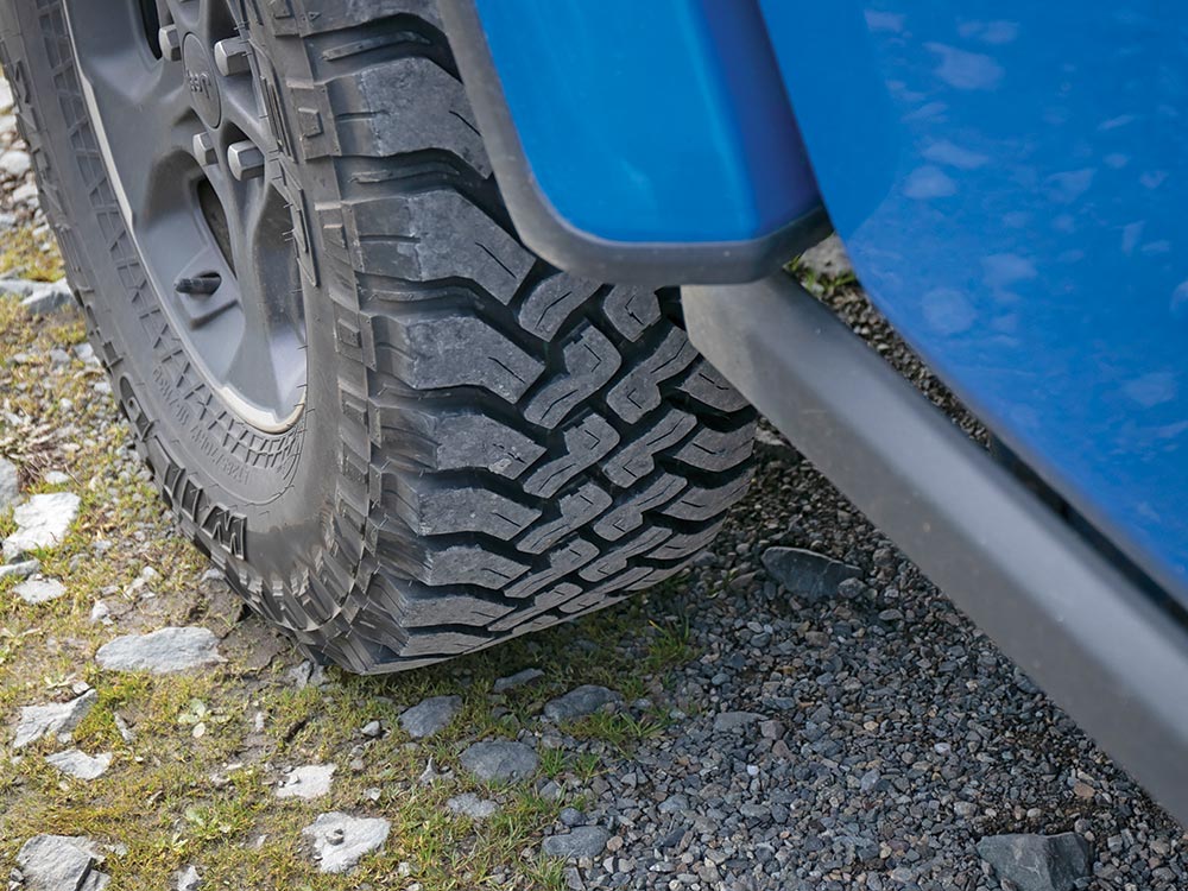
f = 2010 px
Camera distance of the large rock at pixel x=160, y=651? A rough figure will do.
1.2 meters
